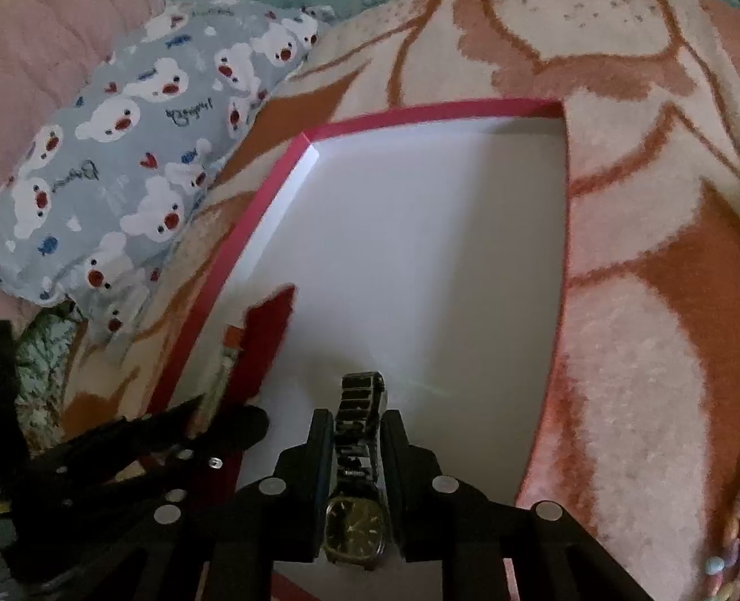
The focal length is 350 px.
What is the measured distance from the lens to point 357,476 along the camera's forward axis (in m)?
0.109

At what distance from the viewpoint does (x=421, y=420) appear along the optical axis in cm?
13.9

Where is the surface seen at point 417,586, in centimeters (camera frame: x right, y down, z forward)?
(2.1, 11.1, 10.1)

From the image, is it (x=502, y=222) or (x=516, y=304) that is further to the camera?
(x=502, y=222)

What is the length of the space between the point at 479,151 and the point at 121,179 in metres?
0.319

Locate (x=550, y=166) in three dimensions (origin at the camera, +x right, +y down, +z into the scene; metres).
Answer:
(0.103, -0.078, 0.168)

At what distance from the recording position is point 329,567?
11.8 centimetres

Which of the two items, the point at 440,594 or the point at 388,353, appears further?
the point at 388,353

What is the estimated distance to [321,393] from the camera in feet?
0.540

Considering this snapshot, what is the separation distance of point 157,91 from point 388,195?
292 millimetres

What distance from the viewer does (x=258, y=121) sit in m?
0.376

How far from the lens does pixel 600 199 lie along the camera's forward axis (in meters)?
0.150

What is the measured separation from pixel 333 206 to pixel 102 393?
297mm

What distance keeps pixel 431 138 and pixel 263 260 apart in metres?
0.145

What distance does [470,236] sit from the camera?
0.171m

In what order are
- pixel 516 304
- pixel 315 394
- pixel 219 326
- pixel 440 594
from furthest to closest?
pixel 219 326
pixel 315 394
pixel 516 304
pixel 440 594

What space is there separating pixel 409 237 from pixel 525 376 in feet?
0.318

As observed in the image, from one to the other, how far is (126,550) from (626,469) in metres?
0.157

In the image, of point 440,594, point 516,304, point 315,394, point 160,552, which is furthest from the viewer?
point 315,394

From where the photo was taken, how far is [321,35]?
392mm

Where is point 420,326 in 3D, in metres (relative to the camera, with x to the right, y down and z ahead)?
(0.024, 0.012, 0.160)

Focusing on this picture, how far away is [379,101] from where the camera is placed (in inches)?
10.87

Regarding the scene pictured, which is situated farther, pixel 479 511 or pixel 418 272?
pixel 418 272
